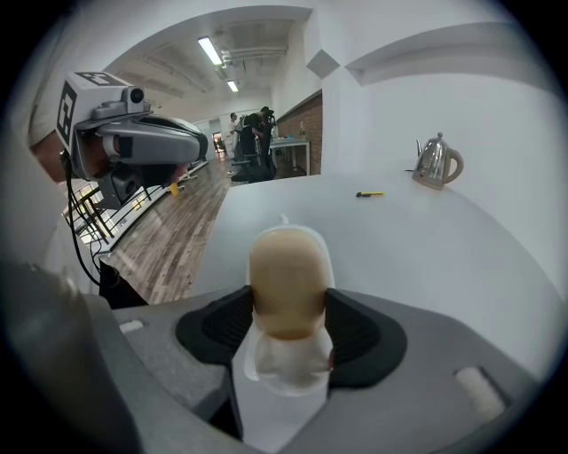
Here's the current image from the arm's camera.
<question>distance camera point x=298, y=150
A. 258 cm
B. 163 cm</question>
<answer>A</answer>
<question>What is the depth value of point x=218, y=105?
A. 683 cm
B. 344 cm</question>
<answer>B</answer>
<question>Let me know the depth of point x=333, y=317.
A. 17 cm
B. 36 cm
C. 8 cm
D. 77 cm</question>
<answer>C</answer>
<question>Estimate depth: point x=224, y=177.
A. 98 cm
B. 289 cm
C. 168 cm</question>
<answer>B</answer>
